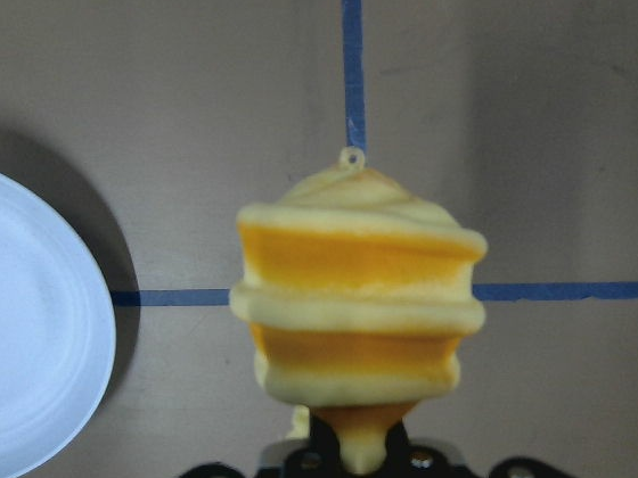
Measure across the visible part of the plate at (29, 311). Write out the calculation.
Physical size ≈ 16.3 cm
Opposite edges: (29, 191), (29, 470)
Apparent size = 470 - 191 = 279 px
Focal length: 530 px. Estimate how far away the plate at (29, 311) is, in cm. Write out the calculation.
Depth = focal length * physical size / apparent size = 530 * 16.3 / 279 = 31.0 cm
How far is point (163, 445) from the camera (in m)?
0.333
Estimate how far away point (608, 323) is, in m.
0.290
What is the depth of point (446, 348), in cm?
13.7
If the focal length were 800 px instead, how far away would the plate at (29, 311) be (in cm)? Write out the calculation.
Depth = focal length * physical size / apparent size = 800 * 16.3 / 279 = 46.7 cm
